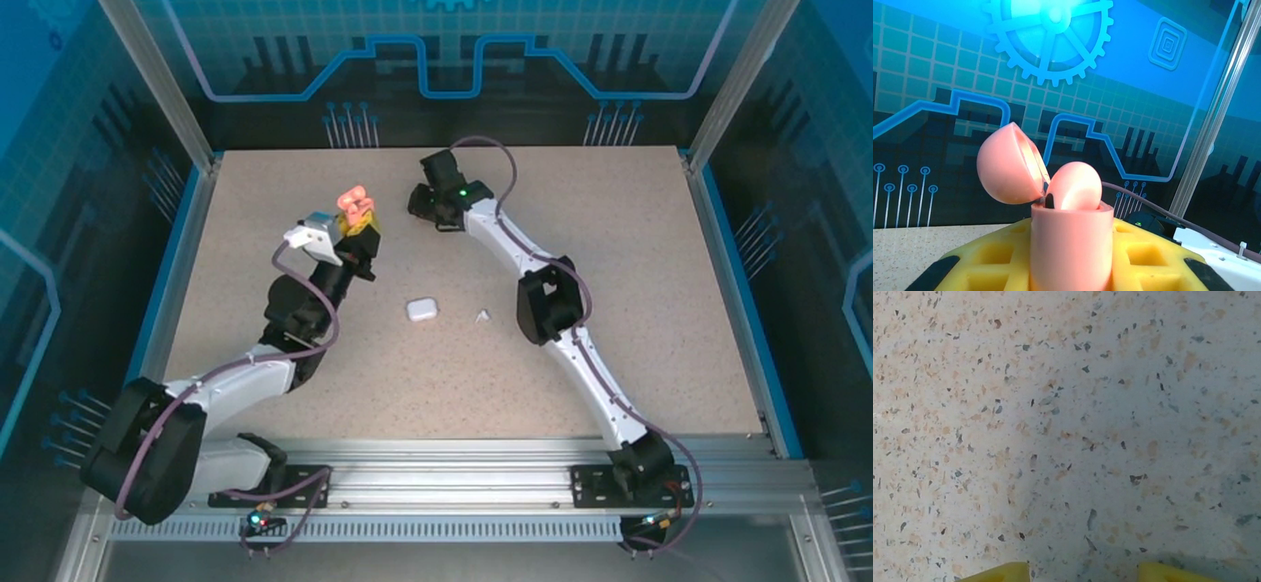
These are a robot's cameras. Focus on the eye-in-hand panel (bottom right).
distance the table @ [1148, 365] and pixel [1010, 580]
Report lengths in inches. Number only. 2.8
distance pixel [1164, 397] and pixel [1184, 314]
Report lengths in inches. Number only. 1.0
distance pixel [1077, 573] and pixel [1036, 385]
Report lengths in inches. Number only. 2.5
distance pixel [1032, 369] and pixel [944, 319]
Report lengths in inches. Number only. 2.2
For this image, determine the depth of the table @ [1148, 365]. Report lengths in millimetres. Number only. 104
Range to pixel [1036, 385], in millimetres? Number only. 123
